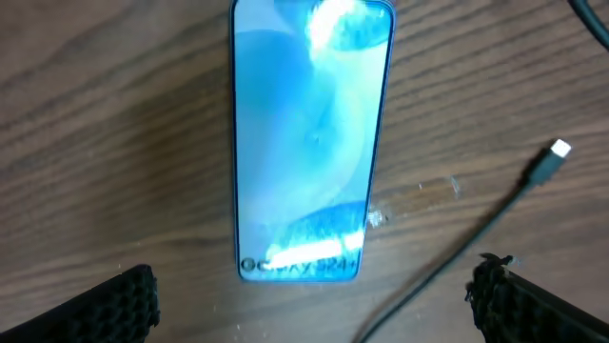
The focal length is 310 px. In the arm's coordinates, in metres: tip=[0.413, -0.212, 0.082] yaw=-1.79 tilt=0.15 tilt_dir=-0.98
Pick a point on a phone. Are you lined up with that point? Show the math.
Phone: pixel (311, 47)
Going straight down, the gripper lands at: (288, 184)
Gap right in the picture ≈ 0.010 m
Gap up in the picture ≈ 0.070 m
Picture right, in the arm's axes = (cos(yaw), sin(yaw)) = (cos(-1.79), sin(-1.79)) = (-0.217, -0.976)
Picture up, in the arm's axes = (-sin(yaw), cos(yaw)) = (0.976, -0.217)
Move = gap right × picture right + gap up × picture up = 0.010 × (-0.217, -0.976) + 0.070 × (0.976, -0.217) = (0.066, -0.025) m
Goal = tip + move = (0.413, -0.212) + (0.066, -0.025) = (0.479, -0.237) m
Distance to move = √(0.066² + (-0.025)²) = 0.071 m
Lined up (within 0.02 m)? 0.071 ≥ 0.02, so no
